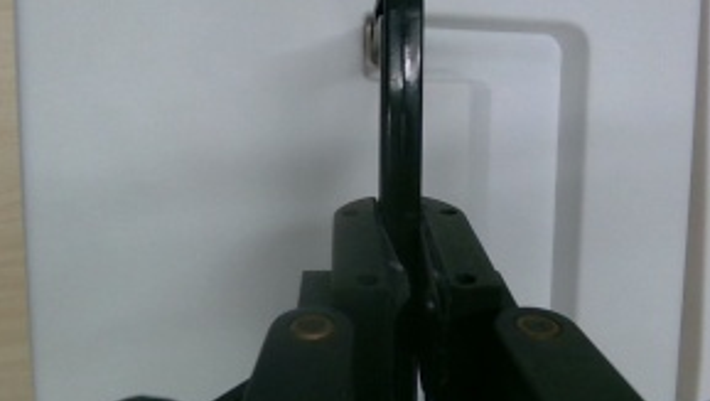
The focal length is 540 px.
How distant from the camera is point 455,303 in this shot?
0.08m

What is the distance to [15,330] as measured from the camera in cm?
29.1

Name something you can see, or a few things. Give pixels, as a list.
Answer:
- lid (195, 161)

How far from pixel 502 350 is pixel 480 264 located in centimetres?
1.7

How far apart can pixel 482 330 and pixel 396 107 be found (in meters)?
0.04

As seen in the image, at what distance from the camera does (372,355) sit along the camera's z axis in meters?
0.08

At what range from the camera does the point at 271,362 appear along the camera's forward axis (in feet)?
0.21

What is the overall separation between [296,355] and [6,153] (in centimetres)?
28.1

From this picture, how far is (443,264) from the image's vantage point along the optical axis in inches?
3.29

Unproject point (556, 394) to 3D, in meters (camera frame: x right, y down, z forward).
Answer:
(0.023, 0.022, 0.060)

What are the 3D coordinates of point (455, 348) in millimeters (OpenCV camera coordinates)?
(15, 22, 78)

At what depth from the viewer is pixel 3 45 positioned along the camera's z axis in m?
0.28

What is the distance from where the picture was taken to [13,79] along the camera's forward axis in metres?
0.28

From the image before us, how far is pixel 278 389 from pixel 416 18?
6.3 centimetres

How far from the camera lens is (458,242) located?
91 mm
